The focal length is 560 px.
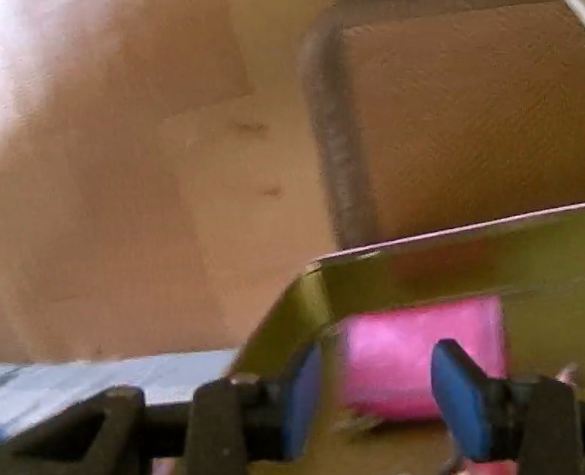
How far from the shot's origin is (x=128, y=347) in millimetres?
542

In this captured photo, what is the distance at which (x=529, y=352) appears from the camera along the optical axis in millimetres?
335

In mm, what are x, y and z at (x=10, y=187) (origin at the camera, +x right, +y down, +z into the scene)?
(-279, -47, 497)

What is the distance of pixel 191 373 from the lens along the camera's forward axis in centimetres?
47.1

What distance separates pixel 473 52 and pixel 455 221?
126mm

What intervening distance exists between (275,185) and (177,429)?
0.361m

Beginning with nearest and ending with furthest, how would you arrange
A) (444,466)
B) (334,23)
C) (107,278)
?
(444,466) < (334,23) < (107,278)

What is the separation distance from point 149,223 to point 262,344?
0.193m

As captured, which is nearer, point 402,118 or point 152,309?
point 402,118

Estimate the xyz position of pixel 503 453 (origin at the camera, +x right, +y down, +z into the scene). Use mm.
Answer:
(37, 39, 90)

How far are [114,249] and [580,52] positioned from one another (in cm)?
42.3

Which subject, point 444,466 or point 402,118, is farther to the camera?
point 402,118

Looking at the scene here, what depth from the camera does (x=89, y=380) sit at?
20.03 inches

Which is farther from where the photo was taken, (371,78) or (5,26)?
(5,26)

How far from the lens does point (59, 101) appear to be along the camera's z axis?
1.482 ft

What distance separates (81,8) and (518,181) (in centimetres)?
37.8

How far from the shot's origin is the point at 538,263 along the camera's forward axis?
1.236 ft

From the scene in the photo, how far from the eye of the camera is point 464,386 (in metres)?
0.105

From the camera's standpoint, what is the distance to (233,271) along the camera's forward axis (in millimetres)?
482

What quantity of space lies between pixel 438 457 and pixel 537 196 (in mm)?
210

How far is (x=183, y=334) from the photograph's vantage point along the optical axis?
517mm

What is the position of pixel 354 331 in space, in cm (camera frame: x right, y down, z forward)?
(3.8, 5.9, 34.3)

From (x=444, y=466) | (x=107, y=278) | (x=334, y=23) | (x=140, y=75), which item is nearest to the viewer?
(x=444, y=466)
